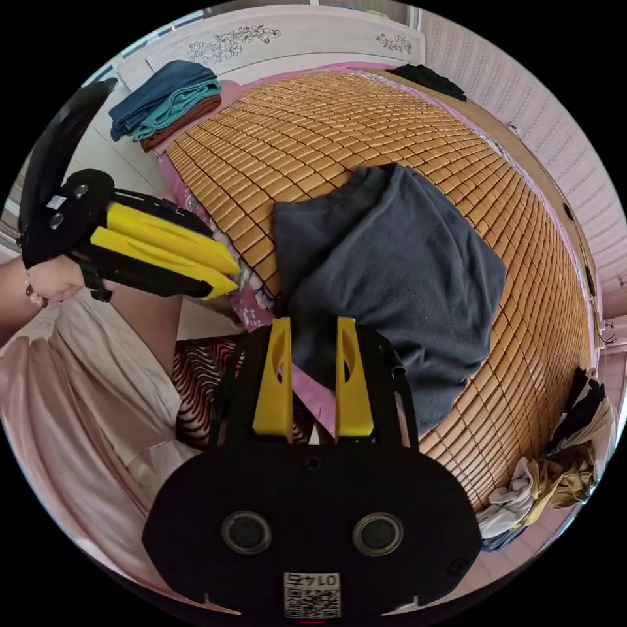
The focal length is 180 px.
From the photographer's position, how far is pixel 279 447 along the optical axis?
0.048 metres

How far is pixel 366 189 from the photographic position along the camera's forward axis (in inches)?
6.78

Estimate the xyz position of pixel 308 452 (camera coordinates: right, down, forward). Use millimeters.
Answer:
(-1, 39, 47)

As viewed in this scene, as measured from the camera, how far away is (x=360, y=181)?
0.589ft

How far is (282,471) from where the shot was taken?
0.042 meters

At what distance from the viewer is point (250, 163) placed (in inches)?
8.25

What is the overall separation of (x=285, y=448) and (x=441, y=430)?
0.192 metres

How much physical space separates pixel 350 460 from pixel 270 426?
0.030 m

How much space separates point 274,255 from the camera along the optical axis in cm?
17.4

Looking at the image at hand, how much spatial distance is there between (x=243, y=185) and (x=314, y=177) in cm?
9.9

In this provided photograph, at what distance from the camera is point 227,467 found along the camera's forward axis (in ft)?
0.136

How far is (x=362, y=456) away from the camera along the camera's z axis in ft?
0.146

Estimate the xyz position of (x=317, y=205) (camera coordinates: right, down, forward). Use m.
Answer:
(0.006, -0.126, 0.178)

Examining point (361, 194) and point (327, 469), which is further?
point (361, 194)

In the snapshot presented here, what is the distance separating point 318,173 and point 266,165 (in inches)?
3.17

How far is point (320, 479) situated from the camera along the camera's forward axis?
0.131ft

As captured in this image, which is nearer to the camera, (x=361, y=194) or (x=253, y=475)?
(x=253, y=475)

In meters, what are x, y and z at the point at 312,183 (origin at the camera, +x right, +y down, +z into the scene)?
(0.002, -0.175, 0.195)
